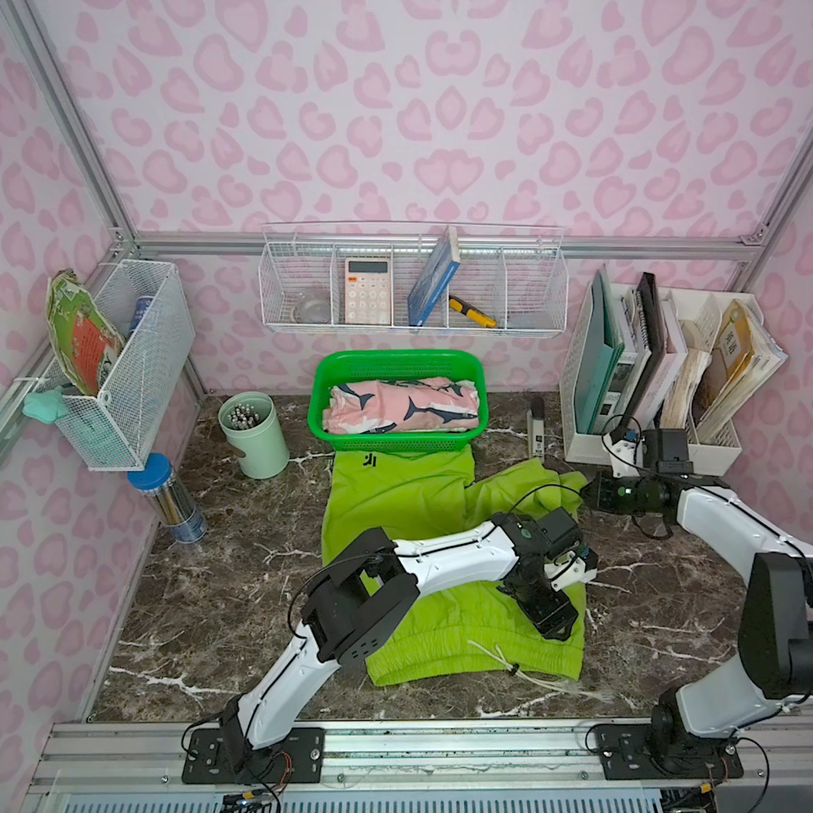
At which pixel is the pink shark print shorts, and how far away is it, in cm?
(429, 404), 100.6 cm
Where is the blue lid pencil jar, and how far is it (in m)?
(173, 503), 0.883 m
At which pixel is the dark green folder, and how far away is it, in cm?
(603, 356), 87.9 cm
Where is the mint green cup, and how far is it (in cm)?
(251, 423), 94.7 cm
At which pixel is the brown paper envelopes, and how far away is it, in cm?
(744, 358), 92.5 cm
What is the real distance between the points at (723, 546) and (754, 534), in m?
0.04
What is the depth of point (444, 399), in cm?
101.4
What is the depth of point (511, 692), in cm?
80.8
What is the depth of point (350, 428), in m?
1.02
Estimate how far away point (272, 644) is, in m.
0.86
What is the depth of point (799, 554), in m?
0.49
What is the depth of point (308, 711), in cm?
79.4
